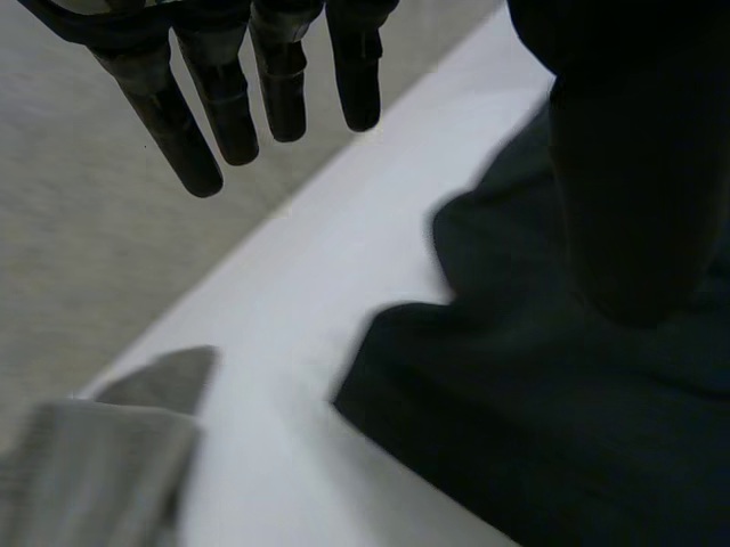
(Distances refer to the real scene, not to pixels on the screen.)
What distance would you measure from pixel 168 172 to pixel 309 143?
21.6 cm

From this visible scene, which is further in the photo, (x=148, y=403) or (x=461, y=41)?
(x=461, y=41)

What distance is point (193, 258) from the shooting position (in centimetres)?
64.7

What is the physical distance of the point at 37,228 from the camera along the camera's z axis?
0.542 m

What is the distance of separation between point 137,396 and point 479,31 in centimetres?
80.2

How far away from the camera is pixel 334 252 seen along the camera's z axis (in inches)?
18.88

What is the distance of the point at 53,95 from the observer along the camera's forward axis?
0.521m

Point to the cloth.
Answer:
[536,399]

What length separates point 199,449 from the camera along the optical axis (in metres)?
0.349

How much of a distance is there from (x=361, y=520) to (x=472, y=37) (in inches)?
31.98

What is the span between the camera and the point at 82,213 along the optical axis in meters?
0.564

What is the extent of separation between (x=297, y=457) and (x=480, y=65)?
1.964ft

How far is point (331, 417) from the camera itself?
31.8cm

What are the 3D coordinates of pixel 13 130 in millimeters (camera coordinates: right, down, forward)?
(-406, -169, 510)

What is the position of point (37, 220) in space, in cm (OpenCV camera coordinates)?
(-40.1, -6.9, 54.0)

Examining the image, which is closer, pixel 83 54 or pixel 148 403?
pixel 148 403

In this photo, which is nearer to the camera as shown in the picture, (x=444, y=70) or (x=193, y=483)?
(x=193, y=483)

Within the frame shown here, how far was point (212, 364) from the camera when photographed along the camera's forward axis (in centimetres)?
42.7
